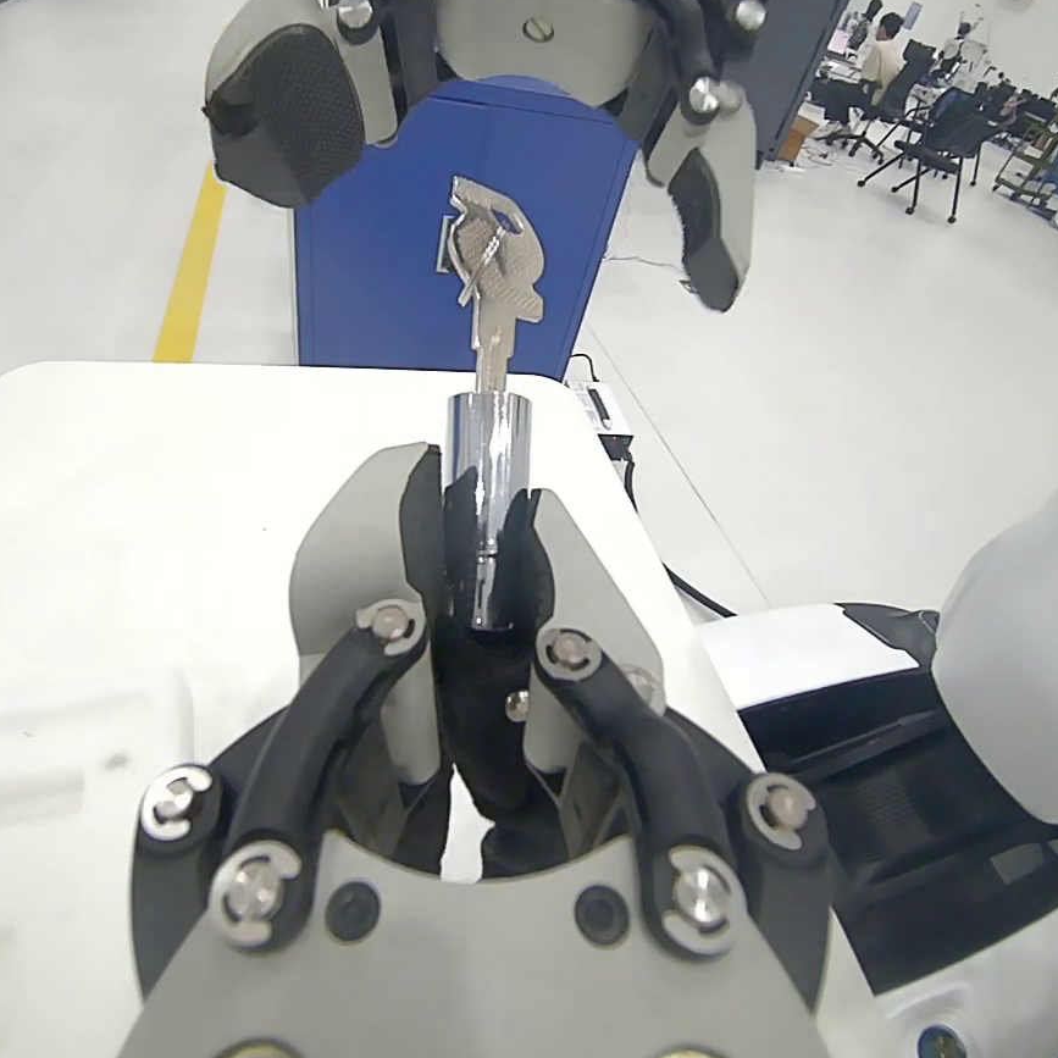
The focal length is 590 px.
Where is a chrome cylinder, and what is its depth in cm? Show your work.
Location: (491, 426)
Opposite edges: (484, 630), (489, 392)
Size in the image = sqrt((489 - 484)^2 + (630 - 392)^2) = 238 px
Physical size: about 4.8 cm
Depth = focal length * physical size / size in the image = 590 * 4.8 / 238 = 11.9 cm
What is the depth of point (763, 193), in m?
3.92
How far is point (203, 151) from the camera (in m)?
2.61
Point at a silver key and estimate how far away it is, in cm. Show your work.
Location: (496, 251)
Opposite edges: (463, 287), (542, 271)
Size in the image = sqrt((542 - 463)^2 + (287 - 271)^2) = 81 px
Physical size: about 1.8 cm
Depth = focal length * physical size / size in the image = 590 * 1.8 / 81 = 13.1 cm
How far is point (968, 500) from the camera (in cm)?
181.8
